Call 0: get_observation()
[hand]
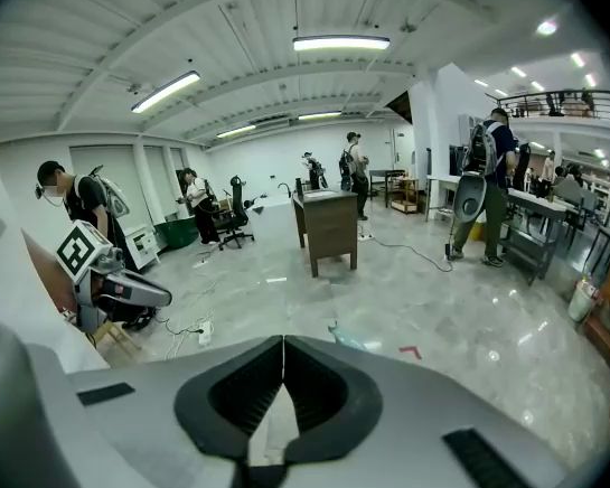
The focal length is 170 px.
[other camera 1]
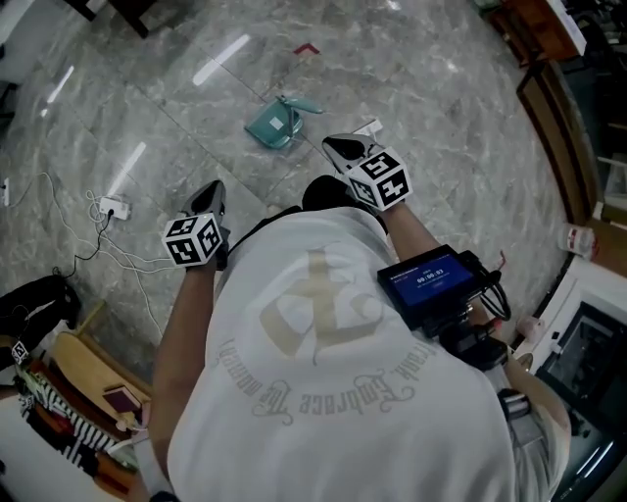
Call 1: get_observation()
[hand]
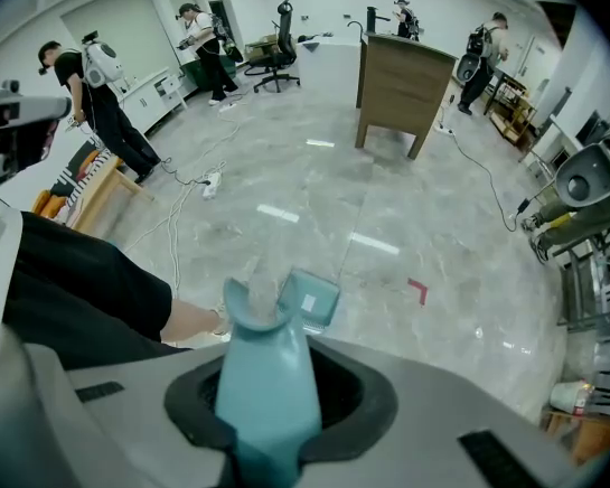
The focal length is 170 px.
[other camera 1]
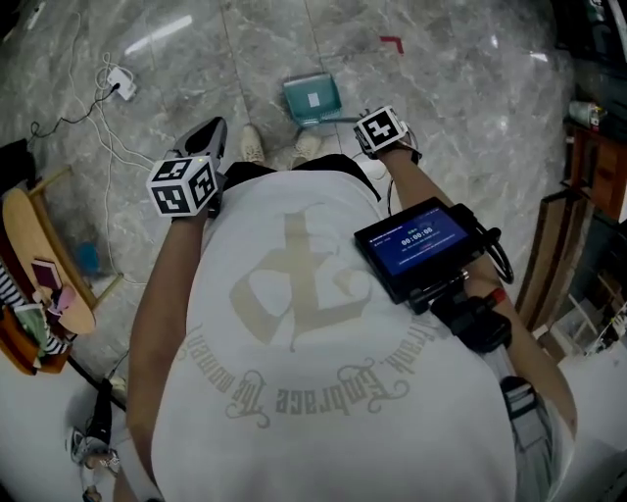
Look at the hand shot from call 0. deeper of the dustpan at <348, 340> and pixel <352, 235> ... Pixel <352, 235>
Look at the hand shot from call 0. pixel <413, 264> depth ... 1.6 meters
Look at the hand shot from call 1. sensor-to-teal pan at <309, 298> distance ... 0.7 meters
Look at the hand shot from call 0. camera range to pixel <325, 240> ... 1.5 meters
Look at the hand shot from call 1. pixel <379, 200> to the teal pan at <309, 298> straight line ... 0.7 meters
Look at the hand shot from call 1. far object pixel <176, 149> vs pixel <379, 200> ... Pixel <176, 149>
